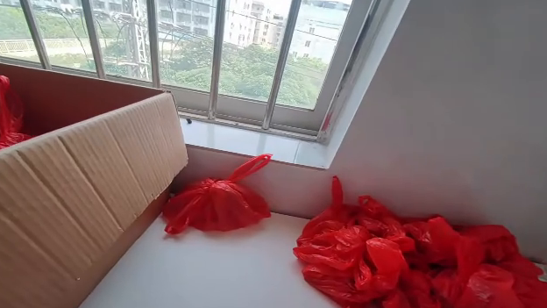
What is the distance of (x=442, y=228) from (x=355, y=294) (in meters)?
0.176

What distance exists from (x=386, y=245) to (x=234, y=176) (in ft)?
0.966

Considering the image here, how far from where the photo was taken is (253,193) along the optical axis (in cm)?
51.2

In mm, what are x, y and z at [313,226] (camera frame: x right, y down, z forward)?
(72, 173, 479)

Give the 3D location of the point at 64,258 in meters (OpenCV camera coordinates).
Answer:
(-0.177, 0.116, 0.212)

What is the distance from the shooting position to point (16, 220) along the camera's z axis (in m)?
0.184

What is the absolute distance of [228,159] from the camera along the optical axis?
53.2 cm

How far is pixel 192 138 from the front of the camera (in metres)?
0.702

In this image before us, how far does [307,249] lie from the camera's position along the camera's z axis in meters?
0.423

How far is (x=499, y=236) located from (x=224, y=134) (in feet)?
1.976

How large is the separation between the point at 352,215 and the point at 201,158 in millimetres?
331

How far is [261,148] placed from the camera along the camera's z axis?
2.213 ft

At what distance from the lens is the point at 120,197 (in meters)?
0.294

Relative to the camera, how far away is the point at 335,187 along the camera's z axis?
0.506 metres

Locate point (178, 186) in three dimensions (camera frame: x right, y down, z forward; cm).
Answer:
(-20.1, 9.0, 57.1)

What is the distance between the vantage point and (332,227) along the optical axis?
467 millimetres
